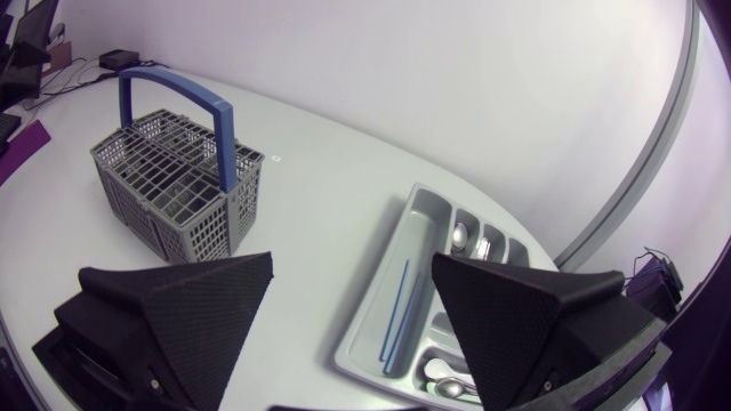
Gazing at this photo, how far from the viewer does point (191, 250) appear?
213 mm

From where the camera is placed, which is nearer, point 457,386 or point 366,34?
point 457,386

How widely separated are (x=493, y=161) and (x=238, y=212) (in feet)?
2.212

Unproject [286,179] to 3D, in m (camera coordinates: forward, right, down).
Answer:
(0.466, -0.126, -0.023)

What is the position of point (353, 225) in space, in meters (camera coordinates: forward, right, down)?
(0.433, -0.003, 0.055)

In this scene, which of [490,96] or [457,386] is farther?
[490,96]

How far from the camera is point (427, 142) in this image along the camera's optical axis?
0.696 m

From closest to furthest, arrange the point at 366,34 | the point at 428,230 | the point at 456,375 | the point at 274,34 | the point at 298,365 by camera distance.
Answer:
the point at 298,365 → the point at 456,375 → the point at 428,230 → the point at 366,34 → the point at 274,34

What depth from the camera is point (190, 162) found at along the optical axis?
0.249 metres

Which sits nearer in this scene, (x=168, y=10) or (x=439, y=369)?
(x=439, y=369)

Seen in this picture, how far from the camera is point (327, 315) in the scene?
296 millimetres

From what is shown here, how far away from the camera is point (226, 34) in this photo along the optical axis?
2.082 feet

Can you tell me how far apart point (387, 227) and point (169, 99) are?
2.201ft

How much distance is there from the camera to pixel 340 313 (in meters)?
0.305

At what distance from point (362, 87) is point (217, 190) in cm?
53.0

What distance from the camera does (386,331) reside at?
0.980 feet

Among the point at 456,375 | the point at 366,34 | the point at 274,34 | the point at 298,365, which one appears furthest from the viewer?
the point at 274,34

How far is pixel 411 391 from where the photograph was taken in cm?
21.4

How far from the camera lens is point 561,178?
628 millimetres

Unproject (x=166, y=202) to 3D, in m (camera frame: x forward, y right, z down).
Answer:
(0.208, -0.187, 0.010)

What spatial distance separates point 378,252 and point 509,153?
517 mm

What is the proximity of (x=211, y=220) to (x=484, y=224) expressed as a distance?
45.5 cm

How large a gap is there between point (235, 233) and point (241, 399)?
0.199 metres
